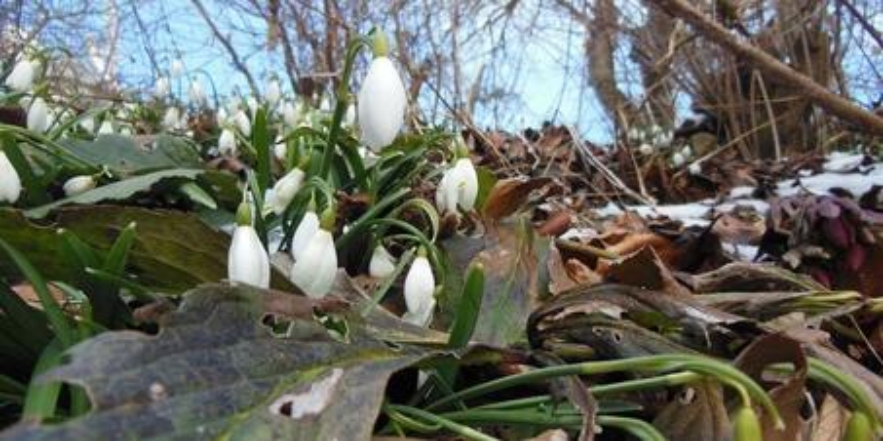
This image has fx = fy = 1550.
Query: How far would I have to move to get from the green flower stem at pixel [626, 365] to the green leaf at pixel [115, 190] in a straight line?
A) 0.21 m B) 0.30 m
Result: A) 0.21 m
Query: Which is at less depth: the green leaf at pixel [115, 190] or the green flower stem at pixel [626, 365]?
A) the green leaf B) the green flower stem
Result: B) the green flower stem
